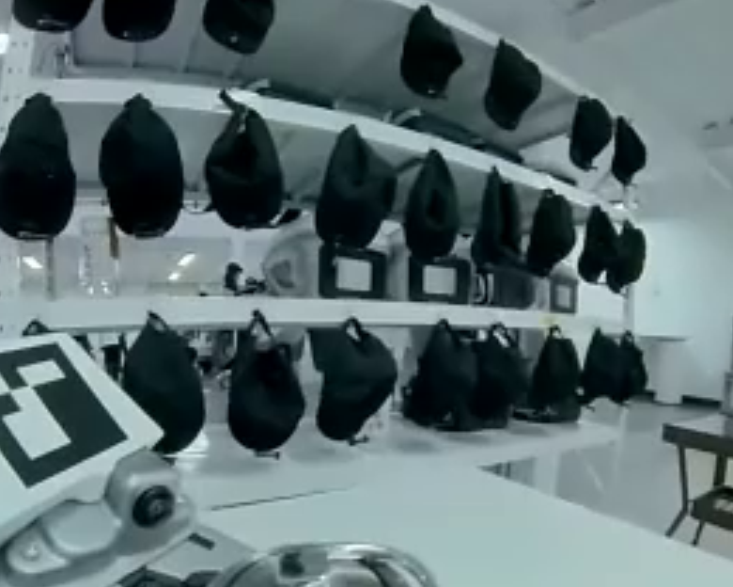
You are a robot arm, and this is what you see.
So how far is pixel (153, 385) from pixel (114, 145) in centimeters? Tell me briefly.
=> Approximately 40.0 centimetres.
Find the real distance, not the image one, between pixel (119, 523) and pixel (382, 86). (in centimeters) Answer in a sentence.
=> It comes to 159.1 centimetres.
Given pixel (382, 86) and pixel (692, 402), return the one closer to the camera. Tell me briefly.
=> Pixel (382, 86), I think.
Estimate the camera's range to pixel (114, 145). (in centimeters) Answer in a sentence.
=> The camera is 63.3 centimetres from pixel (114, 145).
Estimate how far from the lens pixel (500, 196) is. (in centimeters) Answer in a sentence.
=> The camera is 111.4 centimetres from pixel (500, 196).
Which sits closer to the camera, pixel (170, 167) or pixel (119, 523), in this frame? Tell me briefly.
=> Pixel (119, 523), it seems.
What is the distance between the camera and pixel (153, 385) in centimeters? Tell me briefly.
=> Maybe 60.5 centimetres.
